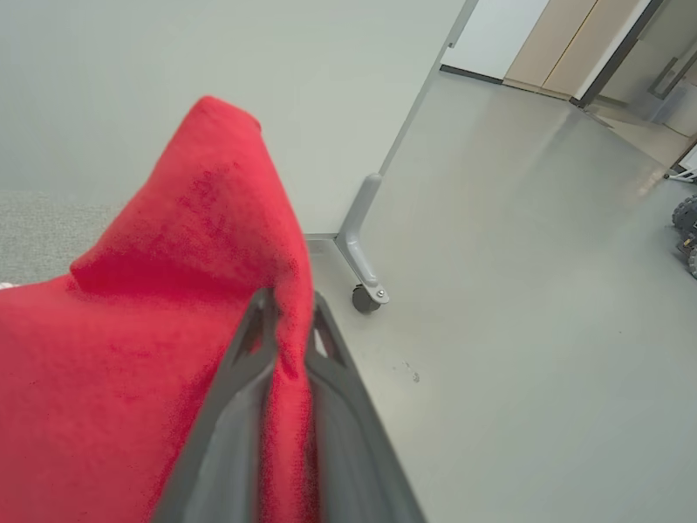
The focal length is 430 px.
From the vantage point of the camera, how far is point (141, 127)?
1.953 ft

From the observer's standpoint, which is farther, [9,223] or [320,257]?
[320,257]

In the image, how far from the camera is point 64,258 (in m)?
0.288

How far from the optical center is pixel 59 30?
1.514 ft

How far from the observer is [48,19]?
1.471 feet

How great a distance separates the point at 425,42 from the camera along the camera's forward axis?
768mm

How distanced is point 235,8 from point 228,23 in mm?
20

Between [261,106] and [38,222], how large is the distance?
444 millimetres

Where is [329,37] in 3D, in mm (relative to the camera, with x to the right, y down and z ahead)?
(-29, -343, 664)

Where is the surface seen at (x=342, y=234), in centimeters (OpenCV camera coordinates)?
(-1.6, -6.3, 102.4)

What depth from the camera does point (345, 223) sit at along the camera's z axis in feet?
3.253

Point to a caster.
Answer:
(365, 293)

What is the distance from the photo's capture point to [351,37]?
0.683 meters

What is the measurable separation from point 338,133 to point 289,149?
0.333ft

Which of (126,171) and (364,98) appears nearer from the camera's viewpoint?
(126,171)

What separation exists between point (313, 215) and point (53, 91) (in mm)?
547

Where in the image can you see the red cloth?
(64, 407)

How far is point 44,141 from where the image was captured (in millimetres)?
536

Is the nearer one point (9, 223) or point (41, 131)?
point (9, 223)
